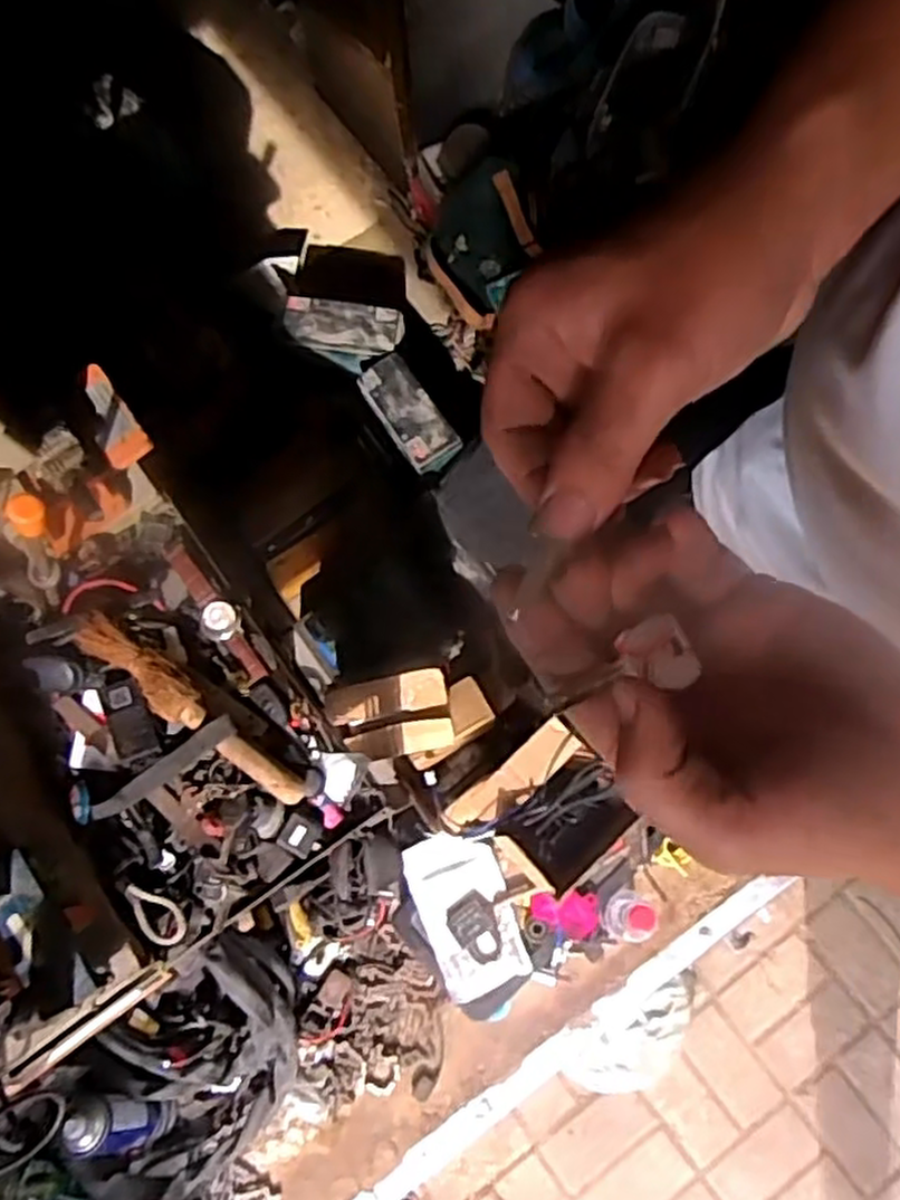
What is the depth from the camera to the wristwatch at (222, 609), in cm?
79.1
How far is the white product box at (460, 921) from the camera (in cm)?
99.7
